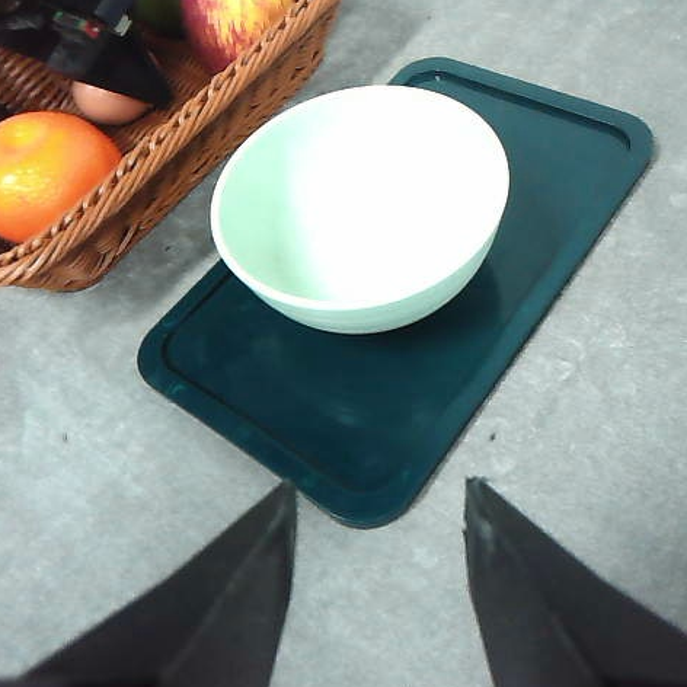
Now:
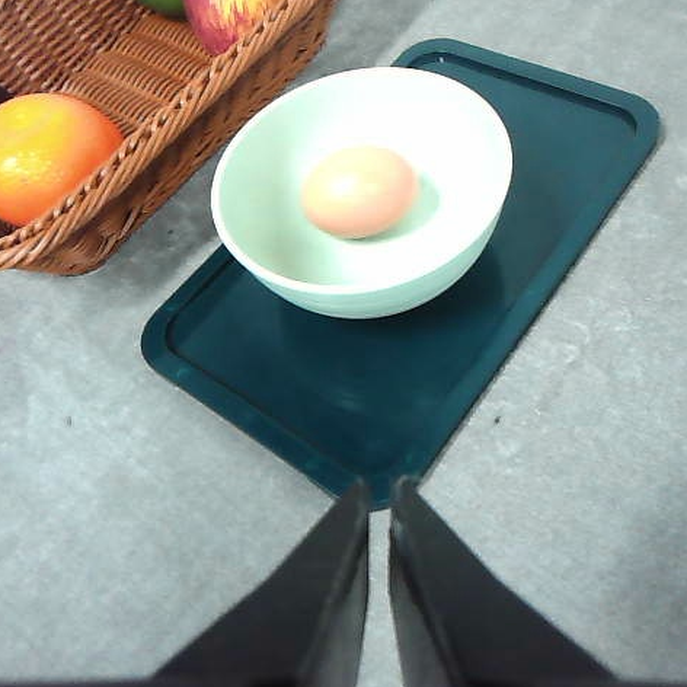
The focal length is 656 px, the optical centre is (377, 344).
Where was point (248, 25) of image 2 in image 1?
[245, 44]
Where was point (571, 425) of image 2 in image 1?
[566, 442]
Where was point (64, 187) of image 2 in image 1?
[63, 204]
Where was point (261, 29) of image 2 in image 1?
[259, 49]
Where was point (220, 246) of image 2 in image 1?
[218, 262]
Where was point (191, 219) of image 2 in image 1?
[189, 235]
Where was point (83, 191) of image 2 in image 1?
[81, 208]
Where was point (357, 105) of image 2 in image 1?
[353, 124]
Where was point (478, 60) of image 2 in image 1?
[474, 79]
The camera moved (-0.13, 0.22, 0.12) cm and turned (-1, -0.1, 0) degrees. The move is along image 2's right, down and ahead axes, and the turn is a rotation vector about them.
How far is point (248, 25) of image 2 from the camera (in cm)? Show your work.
In image 1: (245, 44)
Lens distortion: small
Corrected for the turn = (245, 44) rotated by (1, 0.1, 0) degrees = (245, 30)
Disparity in y = 30 - 25 = 5 px, too small to triangulate
Depth ~ 37.8 cm
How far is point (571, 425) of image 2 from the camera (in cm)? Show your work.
In image 1: (566, 442)
Lens distortion: small
Corrected for the turn = (566, 442) rotated by (1, 0.1, 0) degrees = (567, 430)
Disparity in y = 430 - 425 = 5 px, too small to triangulate
Depth ~ 28.3 cm
